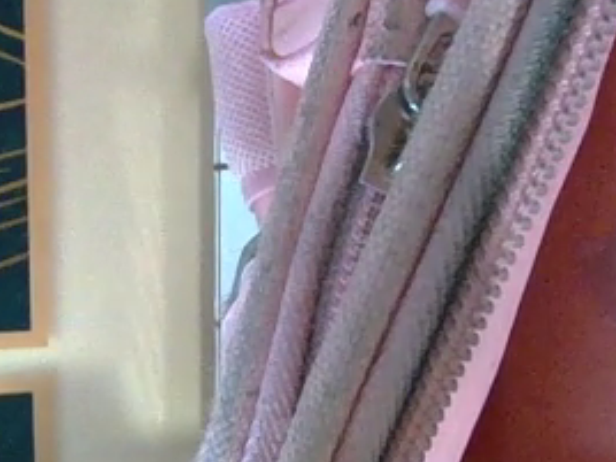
**Question:** how far is it pixel column 118, row 155 to pixel column 56, row 79
In cm, please. Round it.
**Answer:** approx. 6 centimeters

**Question:** How far away from the viewer does pixel column 56, row 79 sit? In cm, please. Round it.
**Answer:** approx. 61 centimeters

**Question:** For this image, determine the depth of pixel column 79, row 205. In cm, please. Round it.
**Answer:** approx. 62 centimeters

